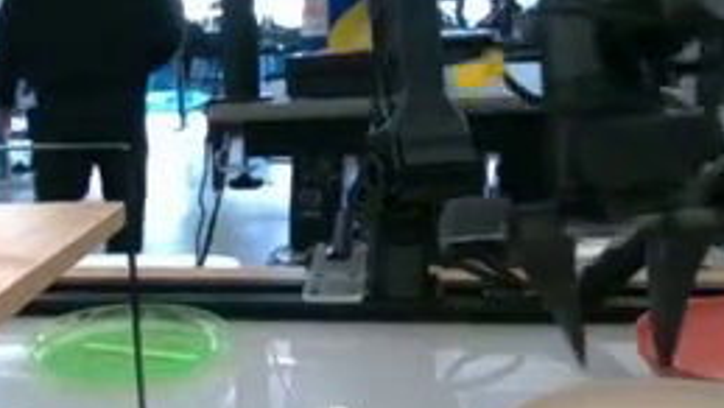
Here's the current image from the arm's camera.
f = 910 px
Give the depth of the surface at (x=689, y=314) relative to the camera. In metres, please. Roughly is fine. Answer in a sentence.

The surface at (x=689, y=314) sits 0.69 metres from the camera.

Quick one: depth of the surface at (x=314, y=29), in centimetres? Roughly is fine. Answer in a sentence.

The distance between the lens and the surface at (x=314, y=29) is 136 centimetres.

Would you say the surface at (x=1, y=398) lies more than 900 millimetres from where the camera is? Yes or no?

no

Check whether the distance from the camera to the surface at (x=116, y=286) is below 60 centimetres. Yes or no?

no

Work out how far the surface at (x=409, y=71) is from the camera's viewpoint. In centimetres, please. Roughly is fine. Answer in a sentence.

The surface at (x=409, y=71) sits 74 centimetres from the camera.

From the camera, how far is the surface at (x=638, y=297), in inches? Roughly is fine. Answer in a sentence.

The distance between the lens and the surface at (x=638, y=297) is 30 inches.

